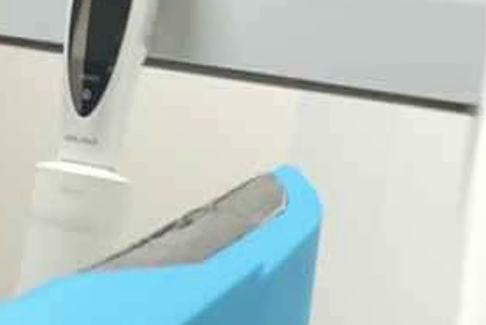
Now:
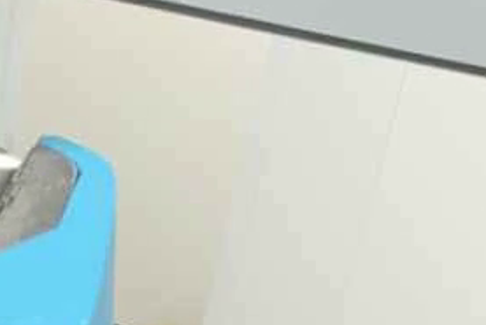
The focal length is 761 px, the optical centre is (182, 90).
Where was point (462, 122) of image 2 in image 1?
[433, 162]
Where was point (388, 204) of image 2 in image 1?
[386, 238]
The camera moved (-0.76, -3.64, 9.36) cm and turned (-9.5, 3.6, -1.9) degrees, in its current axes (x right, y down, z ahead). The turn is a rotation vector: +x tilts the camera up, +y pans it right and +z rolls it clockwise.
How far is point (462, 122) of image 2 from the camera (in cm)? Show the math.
In image 1: (433, 162)
Lens distortion: small
Corrected for the turn = (433, 162) rotated by (9.5, -3.6, 1.9) degrees = (380, 43)
Shift in x = 380 - 462 = -82 px
Pixels from centre = 380 - 182 = 198 px
Depth = (focal length * move right - pixels from centre * move ahead) / shift = (761 * (-0.76) - 198 * 9.36) / (-82) = (-578.36 - 1853.28) / (-82) = -2431.64 / (-82) = 29.7 cm
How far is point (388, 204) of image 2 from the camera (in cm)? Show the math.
In image 1: (386, 238)
Lens distortion: small
Corrected for the turn = (386, 238) rotated by (9.5, -3.6, 1.9) degrees = (329, 114)
Shift in y = 114 - 204 = -90 px
Pixels from centre = 114 - 90 = 24 px
Depth = (focal length * move down - pixels from centre * move ahead) / shift = (761 * (-3.64) - 24 * 9.36) / (-90) = (-2770.04 - 224.64) / (-90) = -2994.68 / (-90) = 33.3 cm
